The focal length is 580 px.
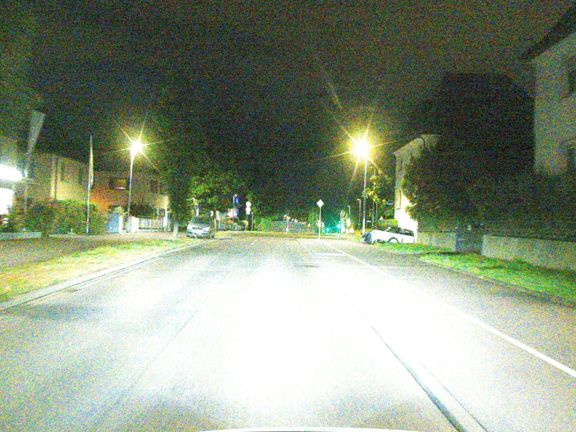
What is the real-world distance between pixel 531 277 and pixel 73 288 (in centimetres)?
1078

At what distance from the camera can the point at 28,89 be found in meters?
10.2

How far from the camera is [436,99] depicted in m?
42.9

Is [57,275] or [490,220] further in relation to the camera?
[490,220]

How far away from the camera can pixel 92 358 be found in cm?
630

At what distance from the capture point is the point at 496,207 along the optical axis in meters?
20.5

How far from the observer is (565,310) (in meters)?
10.2

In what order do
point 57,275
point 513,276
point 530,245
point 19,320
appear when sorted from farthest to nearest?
point 530,245
point 513,276
point 57,275
point 19,320

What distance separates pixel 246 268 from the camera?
1741 cm

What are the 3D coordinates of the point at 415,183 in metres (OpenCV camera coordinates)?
(6.71, -1.65, 30.62)

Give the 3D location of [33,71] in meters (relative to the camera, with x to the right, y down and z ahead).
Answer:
(-4.18, -2.26, 9.51)

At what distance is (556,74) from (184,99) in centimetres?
1749

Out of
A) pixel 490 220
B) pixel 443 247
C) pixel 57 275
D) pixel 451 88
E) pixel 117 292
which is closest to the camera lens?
pixel 117 292

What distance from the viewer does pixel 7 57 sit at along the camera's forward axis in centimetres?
877

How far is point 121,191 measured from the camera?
62.8 meters

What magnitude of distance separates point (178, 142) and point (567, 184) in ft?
72.7

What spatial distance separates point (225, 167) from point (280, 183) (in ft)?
96.5

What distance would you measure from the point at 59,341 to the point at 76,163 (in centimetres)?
4476

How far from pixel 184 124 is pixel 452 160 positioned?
13076 millimetres

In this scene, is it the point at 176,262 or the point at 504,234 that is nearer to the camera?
the point at 176,262

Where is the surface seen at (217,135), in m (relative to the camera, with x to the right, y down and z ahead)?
(-6.97, -7.61, 57.29)

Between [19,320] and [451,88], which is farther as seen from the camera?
[451,88]

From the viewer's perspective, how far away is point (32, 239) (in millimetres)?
26271
